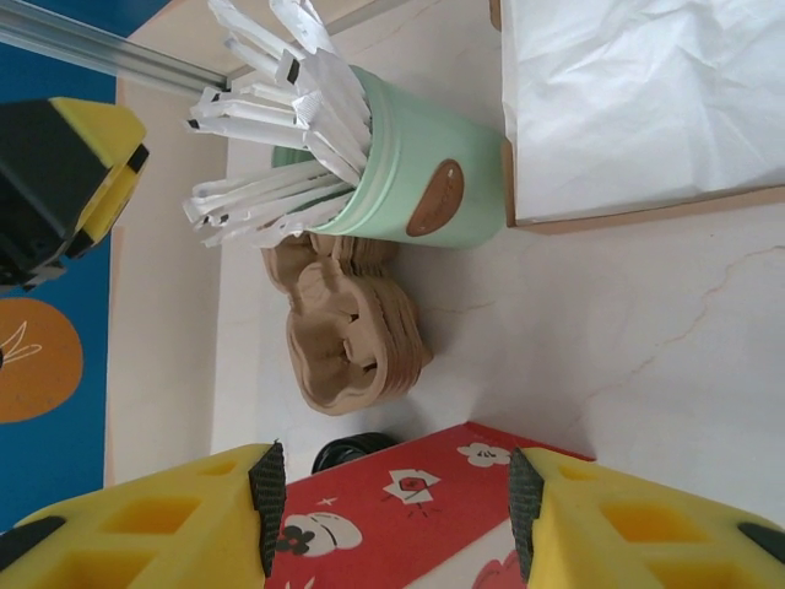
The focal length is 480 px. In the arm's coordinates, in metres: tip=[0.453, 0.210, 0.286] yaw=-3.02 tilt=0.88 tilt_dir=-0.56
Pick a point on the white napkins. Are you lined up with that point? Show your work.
White napkins: at (639, 98)
Where the gripper would land if lowered straight down: (702, 365)
Error right in the picture: about -0.017 m
Error up in the picture: about 0.154 m
Picture right, in the arm's axes = (cos(yaw), sin(yaw)) = (cos(-3.02), sin(-3.02)) = (-0.993, -0.121)
Picture up, in the arm's axes = (-sin(yaw), cos(yaw)) = (0.121, -0.993)
Move = error right * picture right + error up * picture up = -0.017 * (-0.993, -0.121) + 0.154 * (0.121, -0.993) = (0.036, -0.151) m
Goal = tip + move = (0.453, 0.210) + (0.036, -0.151) = (0.489, 0.059) m
Length of the move = sqrt(0.036^2 + (-0.151)^2) = 0.155 m
Lined up (within 0.02 m)? 0.155 >= 0.02, so no
